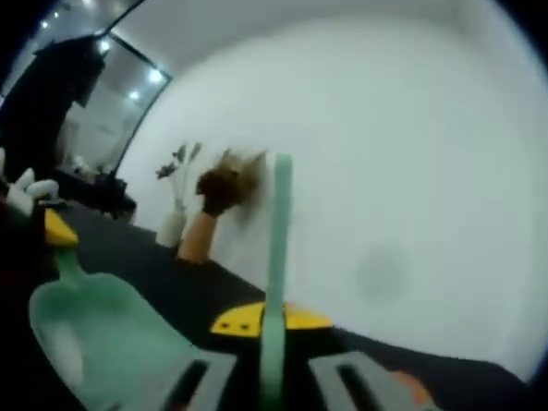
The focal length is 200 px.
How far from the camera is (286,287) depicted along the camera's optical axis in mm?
463

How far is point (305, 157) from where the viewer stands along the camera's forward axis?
1.825 feet

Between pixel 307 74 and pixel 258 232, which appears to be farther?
pixel 307 74

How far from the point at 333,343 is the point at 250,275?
494 mm

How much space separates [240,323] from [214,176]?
44.6 centimetres

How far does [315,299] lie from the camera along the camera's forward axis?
1.373 ft

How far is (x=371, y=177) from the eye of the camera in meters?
0.443

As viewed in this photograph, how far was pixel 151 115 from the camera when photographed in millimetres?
1684

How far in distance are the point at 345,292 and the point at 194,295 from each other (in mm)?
321

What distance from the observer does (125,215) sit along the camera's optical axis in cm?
107.7

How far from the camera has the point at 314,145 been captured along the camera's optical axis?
552 millimetres

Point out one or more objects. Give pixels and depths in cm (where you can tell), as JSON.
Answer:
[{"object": "thin green handle", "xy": [276, 266], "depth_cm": 8.4}, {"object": "mint-green dustpan", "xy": [90, 327]}]

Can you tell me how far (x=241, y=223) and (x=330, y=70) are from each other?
0.690 meters

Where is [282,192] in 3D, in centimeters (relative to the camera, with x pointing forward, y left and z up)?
(8.8, -0.4, 0.6)

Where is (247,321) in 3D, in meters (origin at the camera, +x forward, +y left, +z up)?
(0.076, 0.012, -0.053)

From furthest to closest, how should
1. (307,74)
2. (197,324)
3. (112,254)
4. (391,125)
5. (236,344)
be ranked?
1. (307,74)
2. (391,125)
3. (112,254)
4. (197,324)
5. (236,344)

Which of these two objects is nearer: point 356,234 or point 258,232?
point 356,234

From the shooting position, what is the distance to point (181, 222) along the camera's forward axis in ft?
1.742
